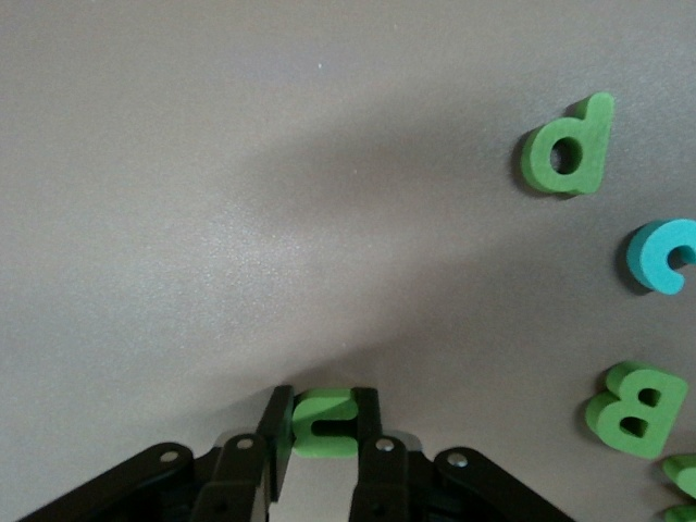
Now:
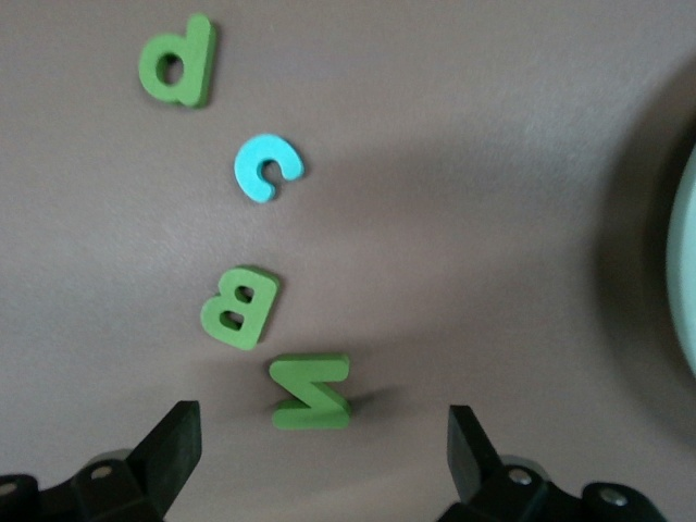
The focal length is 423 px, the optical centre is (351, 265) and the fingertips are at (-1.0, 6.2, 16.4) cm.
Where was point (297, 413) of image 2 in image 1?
out of view
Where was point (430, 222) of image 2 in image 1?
out of view
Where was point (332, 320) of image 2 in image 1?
out of view
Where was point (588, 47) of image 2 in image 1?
out of view
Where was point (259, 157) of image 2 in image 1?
[672, 243]
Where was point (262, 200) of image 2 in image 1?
[673, 293]
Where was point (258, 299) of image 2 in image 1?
[665, 402]
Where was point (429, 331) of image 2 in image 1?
out of view
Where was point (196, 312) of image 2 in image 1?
[576, 416]
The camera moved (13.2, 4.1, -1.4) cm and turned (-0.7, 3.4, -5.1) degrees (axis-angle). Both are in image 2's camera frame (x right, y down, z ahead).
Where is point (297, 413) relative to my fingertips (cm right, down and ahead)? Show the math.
Match in image 1: out of view, so can't triangulate
Estimated depth ≈ 17.2 cm
Right of the camera = (x - centre x) · depth / focal length = (297 - 351) · 17.2 / 423 = -2.2 cm
Down from the camera = (y - centre y) · depth / focal length = (413 - 265) · 17.2 / 423 = 6.0 cm
Offset = (right, down, depth) - fingertips = (-2.2, 6.0, 17.2) - (-1.0, 6.2, 16.4) = (-1.2, -0.2, 0.8) cm
Would the fingertips close on that exact spot? maybe
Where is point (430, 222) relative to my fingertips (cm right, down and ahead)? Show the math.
Match in image 1: out of view, so can't triangulate
Estimated depth ≈ 16.9 cm
Right of the camera = (x - centre x) · depth / focal length = (430 - 351) · 16.9 / 423 = 3.2 cm
Down from the camera = (y - centre y) · depth / focal length = (222 - 265) · 16.9 / 423 = -1.7 cm
Offset = (right, down, depth) - fingertips = (3.2, -1.7, 16.9) - (-1.0, 6.2, 16.4) = (4.2, -7.9, 0.5) cm
Would the fingertips close on that exact spot? no
